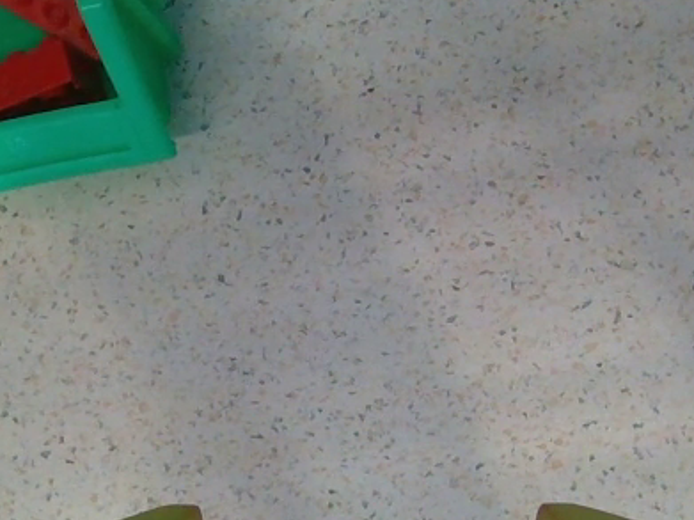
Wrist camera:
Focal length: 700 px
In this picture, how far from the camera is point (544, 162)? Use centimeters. 28.2 cm.
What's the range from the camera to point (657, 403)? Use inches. 10.4 in.
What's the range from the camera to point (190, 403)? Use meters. 0.295 m.
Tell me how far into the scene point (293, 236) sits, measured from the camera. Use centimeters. 29.6 cm.
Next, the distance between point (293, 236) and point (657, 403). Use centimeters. 16.0 cm.
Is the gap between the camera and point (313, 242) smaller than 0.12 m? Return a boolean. False
